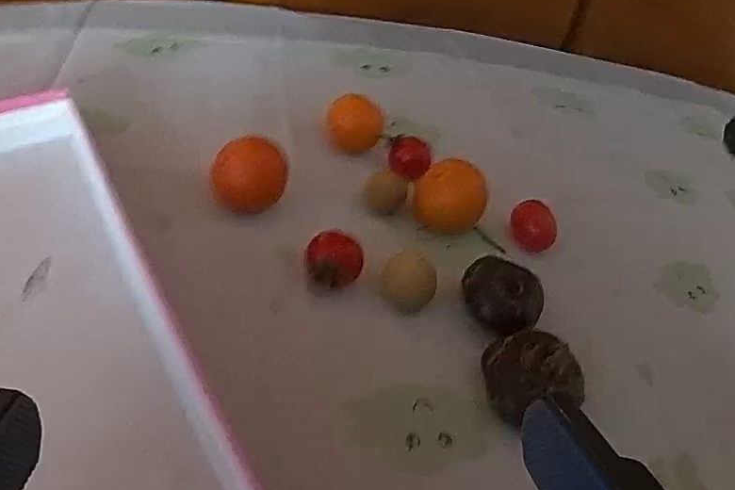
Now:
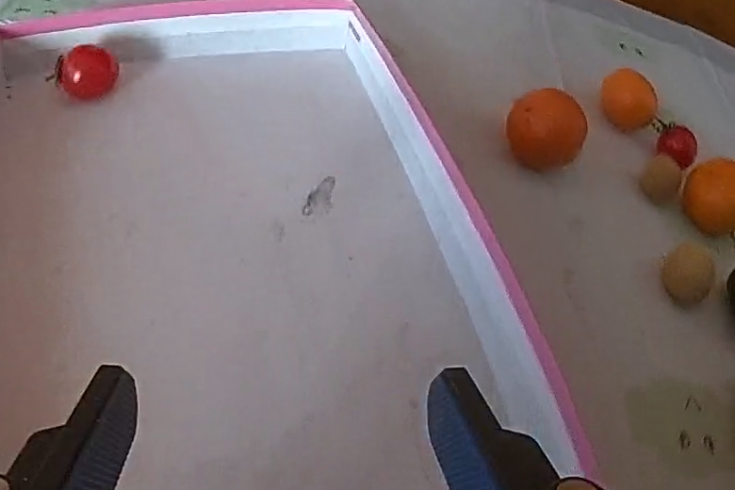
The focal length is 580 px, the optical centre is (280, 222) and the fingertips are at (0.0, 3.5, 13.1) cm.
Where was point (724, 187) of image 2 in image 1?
[453, 189]
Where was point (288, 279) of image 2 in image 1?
[12, 352]
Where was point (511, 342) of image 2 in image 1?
[186, 383]
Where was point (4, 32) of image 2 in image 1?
out of view
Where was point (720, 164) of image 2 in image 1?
[449, 166]
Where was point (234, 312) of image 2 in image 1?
out of view
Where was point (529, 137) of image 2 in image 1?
[230, 186]
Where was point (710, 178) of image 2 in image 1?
[438, 182]
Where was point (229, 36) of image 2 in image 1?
out of view
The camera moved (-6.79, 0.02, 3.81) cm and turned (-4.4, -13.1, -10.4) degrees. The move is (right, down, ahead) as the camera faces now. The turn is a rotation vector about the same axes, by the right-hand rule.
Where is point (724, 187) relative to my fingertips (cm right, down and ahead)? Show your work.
Same point in image 1: (453, 189)
Lens distortion: too large to triangulate
Depth by eye ≈ 22.9 cm
Right of the camera ≈ 22.4 cm
Down from the camera ≈ -1.8 cm
From the fingertips = (right, down, depth) − fingertips = (22.4, -1.8, 22.9) − (0.0, 3.5, 13.1) = (22.4, -5.3, 9.8) cm
Would closing now pinch that exact spot? no
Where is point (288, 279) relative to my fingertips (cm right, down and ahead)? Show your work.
Same point in image 1: (12, 352)
Lens distortion: too large to triangulate
Depth by eye ≈ 20.1 cm
Right of the camera = (x − centre x) × depth / focal length = (288 − 280) × 20.1 / 580 = 0.3 cm
Down from the camera = (y − centre y) × depth / focal length = (279 − 222) × 20.1 / 580 = 2.0 cm
From the fingertips = (right, down, depth) − fingertips = (0.3, 2.0, 20.1) − (0.0, 3.5, 13.1) = (0.3, -1.5, 7.0) cm
Would closing now pinch that exact spot? no
